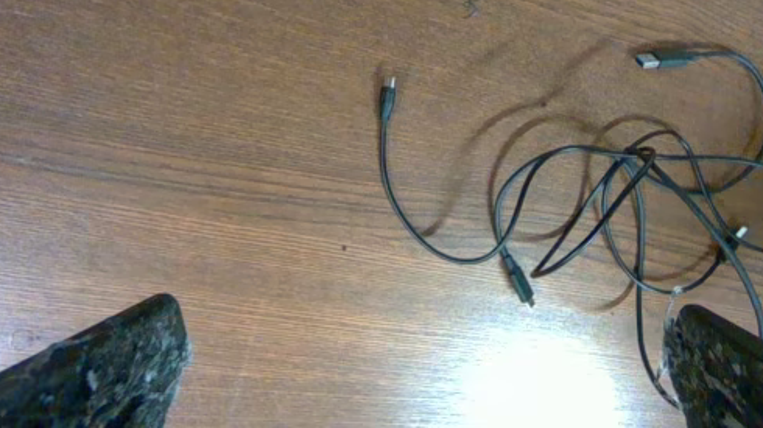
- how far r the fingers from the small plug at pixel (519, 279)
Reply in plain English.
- From the fingertips, the distance to the small plug at pixel (519, 279) comes to 278 mm.
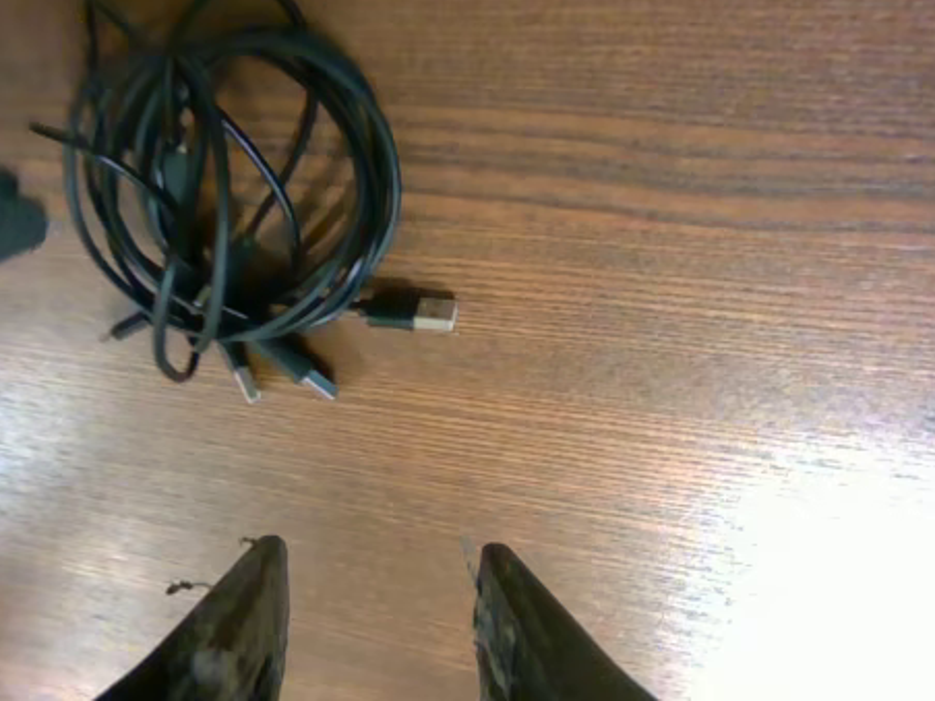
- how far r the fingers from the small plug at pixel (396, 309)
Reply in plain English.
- From the fingertips, the distance to the small plug at pixel (396, 309) comes to 143 mm.
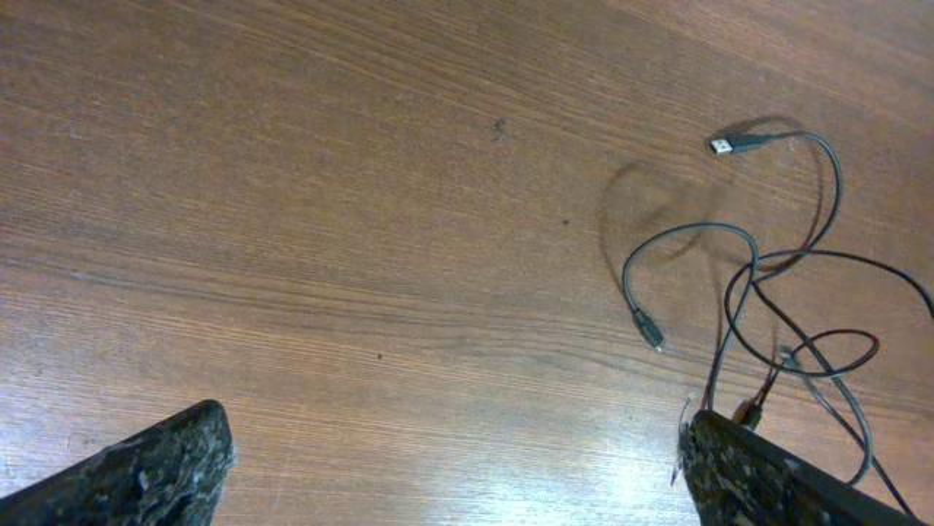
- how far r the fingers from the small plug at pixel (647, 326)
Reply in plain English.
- From the fingertips, the distance to the small plug at pixel (647, 326) comes to 322 mm.
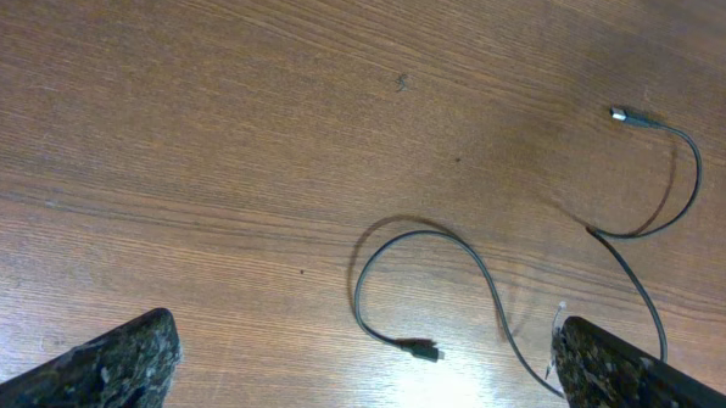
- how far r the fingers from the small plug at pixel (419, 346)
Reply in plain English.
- From the fingertips, the distance to the small plug at pixel (419, 346) comes to 292 mm.
